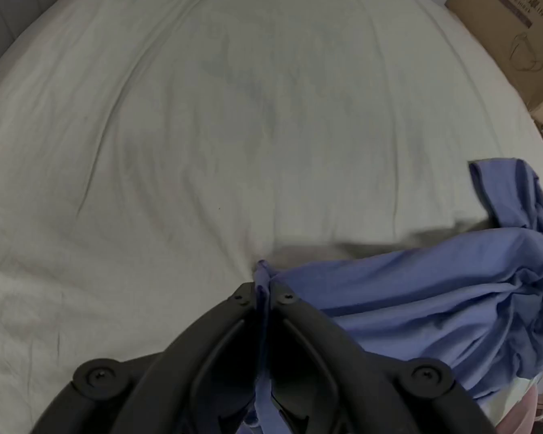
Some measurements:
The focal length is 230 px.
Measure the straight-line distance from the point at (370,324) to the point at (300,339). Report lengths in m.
I'd say 0.113 m.

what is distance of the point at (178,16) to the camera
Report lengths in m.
Somewhere near 0.209 m.

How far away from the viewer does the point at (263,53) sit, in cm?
19.9 cm or so.

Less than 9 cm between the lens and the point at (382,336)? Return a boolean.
False

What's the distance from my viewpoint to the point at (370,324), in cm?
It's roughly 15.5 cm from the lens.

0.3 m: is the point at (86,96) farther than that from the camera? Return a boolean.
False

